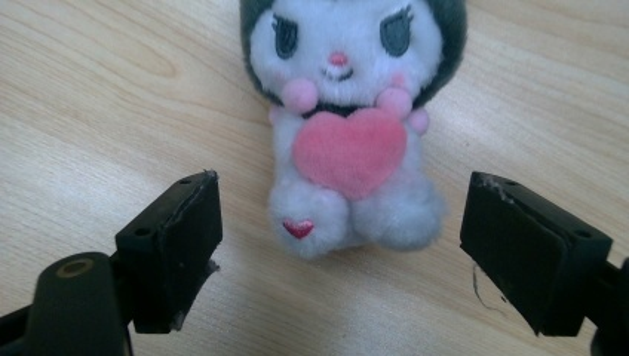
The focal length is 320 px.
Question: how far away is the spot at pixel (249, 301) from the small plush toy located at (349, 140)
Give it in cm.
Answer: 9.0 centimeters.

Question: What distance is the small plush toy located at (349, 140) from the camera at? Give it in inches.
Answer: 3.0 inches.

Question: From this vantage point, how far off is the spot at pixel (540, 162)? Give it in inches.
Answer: 5.7 inches.

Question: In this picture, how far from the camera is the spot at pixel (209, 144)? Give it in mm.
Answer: 132 millimeters.

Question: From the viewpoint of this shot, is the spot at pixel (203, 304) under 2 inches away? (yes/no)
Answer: No.

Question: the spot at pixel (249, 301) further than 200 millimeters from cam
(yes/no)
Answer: No.

